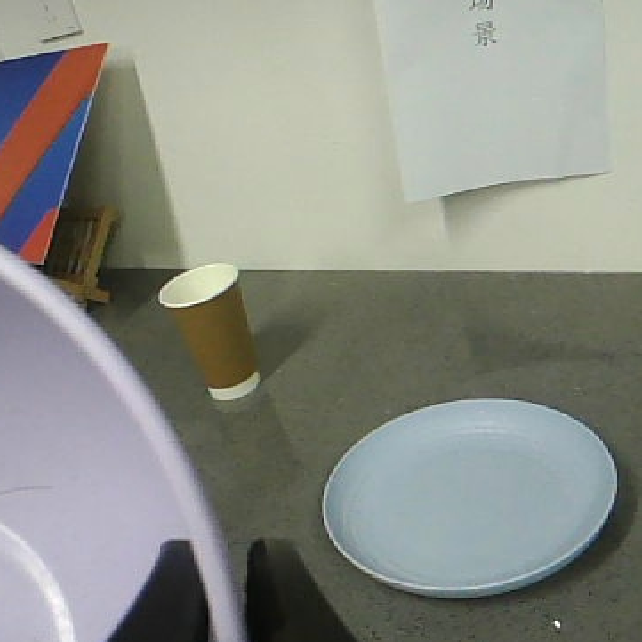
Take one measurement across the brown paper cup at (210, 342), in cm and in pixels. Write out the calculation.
Actual span ≈ 14.6 cm
Edges: (194, 269), (223, 399)
Apparent span = √((223 − 194)² + (399 − 269)²) = 133 px
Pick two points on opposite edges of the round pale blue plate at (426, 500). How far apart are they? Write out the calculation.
Actual span ≈ 21.7 cm
Edges: (322, 508), (615, 488)
Apparent span = √((615 − 322)² + (508 − 488)²) = 294 px
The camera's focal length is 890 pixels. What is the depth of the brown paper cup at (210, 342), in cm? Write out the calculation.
Distance from the camera = focal length × actual span ÷ apparent span = 890 × 14.6 ÷ 133 = 97.7 cm
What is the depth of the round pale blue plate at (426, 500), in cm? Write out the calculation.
Distance from the camera = focal length × actual span ÷ apparent span = 890 × 21.7 ÷ 294 = 65.7 cm
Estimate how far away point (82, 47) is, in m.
1.15
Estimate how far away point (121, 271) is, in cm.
141.0
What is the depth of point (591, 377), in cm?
80.3
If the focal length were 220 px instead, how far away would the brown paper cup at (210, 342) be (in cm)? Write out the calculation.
Distance from the camera = focal length × actual span ÷ apparent span = 220 × 14.6 ÷ 133 = 24.2 cm
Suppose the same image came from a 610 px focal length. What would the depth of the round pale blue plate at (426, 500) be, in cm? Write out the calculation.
Distance from the camera = focal length × actual span ÷ apparent span = 610 × 21.7 ÷ 294 = 45.0 cm
